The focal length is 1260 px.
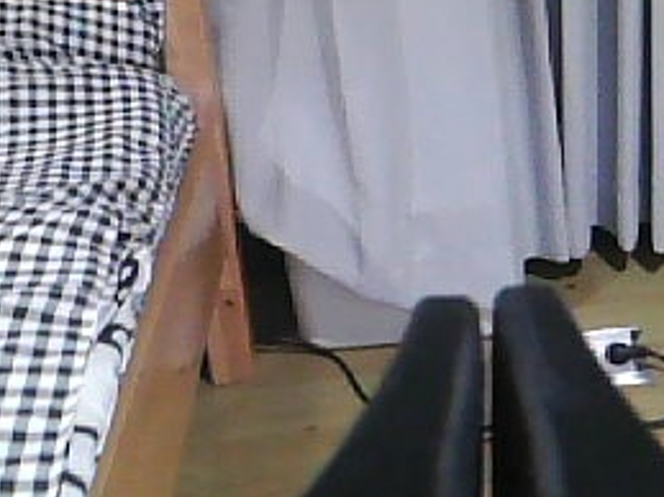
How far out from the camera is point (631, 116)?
1.95m

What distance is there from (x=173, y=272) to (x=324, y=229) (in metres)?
0.45

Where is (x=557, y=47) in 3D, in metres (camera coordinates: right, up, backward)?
(0.345, 0.305, -1.912)

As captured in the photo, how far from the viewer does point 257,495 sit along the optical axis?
1.69 metres

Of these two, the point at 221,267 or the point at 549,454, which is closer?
the point at 549,454

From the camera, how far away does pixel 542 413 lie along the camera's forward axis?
9.5 centimetres

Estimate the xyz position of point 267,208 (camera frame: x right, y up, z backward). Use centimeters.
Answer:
(-8.7, 5.5, -179.6)

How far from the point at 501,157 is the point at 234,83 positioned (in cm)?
39.2

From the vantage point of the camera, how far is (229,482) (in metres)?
1.72

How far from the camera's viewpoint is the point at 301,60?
177.0 cm

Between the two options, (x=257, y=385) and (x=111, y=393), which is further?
(x=257, y=385)

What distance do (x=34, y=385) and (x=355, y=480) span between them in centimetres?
88.6

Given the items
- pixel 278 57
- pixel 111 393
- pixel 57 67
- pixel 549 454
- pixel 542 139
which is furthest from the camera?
pixel 542 139

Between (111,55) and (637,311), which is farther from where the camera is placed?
(637,311)

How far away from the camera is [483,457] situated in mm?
103

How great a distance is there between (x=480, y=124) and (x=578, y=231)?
1.093ft

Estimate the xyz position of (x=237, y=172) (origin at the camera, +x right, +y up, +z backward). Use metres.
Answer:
(-0.131, 0.105, -1.798)

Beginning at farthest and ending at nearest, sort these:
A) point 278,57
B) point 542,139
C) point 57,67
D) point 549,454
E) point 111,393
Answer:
point 542,139 > point 278,57 > point 57,67 > point 111,393 > point 549,454

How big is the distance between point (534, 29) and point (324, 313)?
0.53 metres

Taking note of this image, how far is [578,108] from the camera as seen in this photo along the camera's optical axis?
193.1 centimetres

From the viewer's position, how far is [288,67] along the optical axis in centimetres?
177.7

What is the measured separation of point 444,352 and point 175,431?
128.0cm

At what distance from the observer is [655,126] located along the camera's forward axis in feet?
6.40
